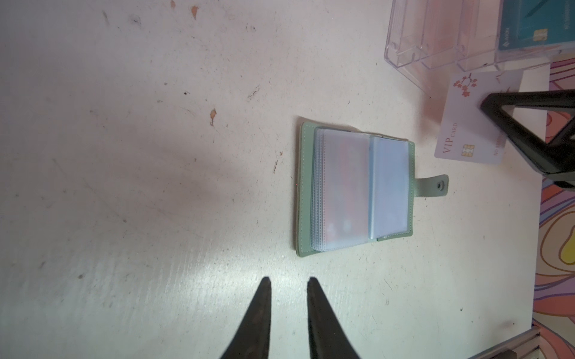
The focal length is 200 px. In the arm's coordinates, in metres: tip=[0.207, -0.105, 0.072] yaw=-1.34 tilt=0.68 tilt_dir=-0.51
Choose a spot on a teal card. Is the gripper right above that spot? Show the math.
Teal card: at (525, 27)
Spot straight below the gripper: (245, 250)
Offset right in the image ≈ 0.207 m
Offset up in the image ≈ 0.168 m
Image right, in the arm's axes = (cos(yaw), sin(yaw)) = (cos(-1.34), sin(-1.34)) = (0.229, -0.973)
Image up, in the arm's axes = (-sin(yaw), cos(yaw)) = (0.973, 0.229)
Move = offset right · image right + offset up · image up = 0.207 · (0.229, -0.973) + 0.168 · (0.973, 0.229) = (0.211, -0.163) m
Goal = tip + move = (0.207, -0.105) + (0.211, -0.163) = (0.418, -0.268) m
Length of the move = √(0.211² + (-0.163)²) = 0.267 m
Lined up (within 0.02 m)? 0.267 ≥ 0.02, so no
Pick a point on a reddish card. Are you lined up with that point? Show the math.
Reddish card: at (345, 186)
Spot straight below the gripper: (245, 250)
Offset right in the image ≈ 0.085 m
Offset up in the image ≈ 0.044 m
Image right, in the arm's axes = (cos(yaw), sin(yaw)) = (cos(-1.34), sin(-1.34)) = (0.229, -0.973)
Image up, in the arm's axes = (-sin(yaw), cos(yaw)) = (0.973, 0.229)
Move = offset right · image right + offset up · image up = 0.085 · (0.229, -0.973) + 0.044 · (0.973, 0.229) = (0.062, -0.073) m
Goal = tip + move = (0.207, -0.105) + (0.062, -0.073) = (0.269, -0.178) m
Length of the move = √(0.062² + (-0.073)²) = 0.096 m
Lined up (within 0.02 m)? 0.096 ≥ 0.02, so no
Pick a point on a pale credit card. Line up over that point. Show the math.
Pale credit card: at (467, 124)
Spot straight below the gripper: (245, 250)
Offset right in the image ≈ 0.223 m
Offset up in the image ≈ 0.105 m
Image right, in the arm's axes = (cos(yaw), sin(yaw)) = (cos(-1.34), sin(-1.34)) = (0.229, -0.973)
Image up, in the arm's axes = (-sin(yaw), cos(yaw)) = (0.973, 0.229)
Move = offset right · image right + offset up · image up = 0.223 · (0.229, -0.973) + 0.105 · (0.973, 0.229) = (0.153, -0.193) m
Goal = tip + move = (0.207, -0.105) + (0.153, -0.193) = (0.360, -0.298) m
Length of the move = √(0.153² + (-0.193)²) = 0.246 m
Lined up before the move (within 0.02 m)? 0.246 ≥ 0.02, so no
